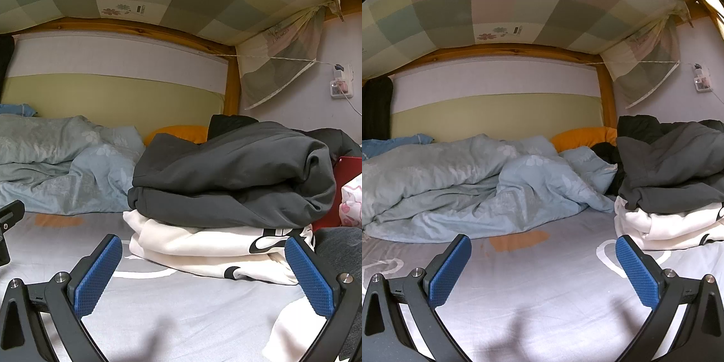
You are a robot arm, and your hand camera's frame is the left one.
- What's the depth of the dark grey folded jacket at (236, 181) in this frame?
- Roughly 225 mm.
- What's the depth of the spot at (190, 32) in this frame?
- Roughly 896 mm.
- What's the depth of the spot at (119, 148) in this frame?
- Roughly 617 mm.
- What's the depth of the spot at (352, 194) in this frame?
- Roughly 187 mm.
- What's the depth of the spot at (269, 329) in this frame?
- Roughly 139 mm.
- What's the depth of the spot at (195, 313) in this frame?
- Roughly 174 mm.
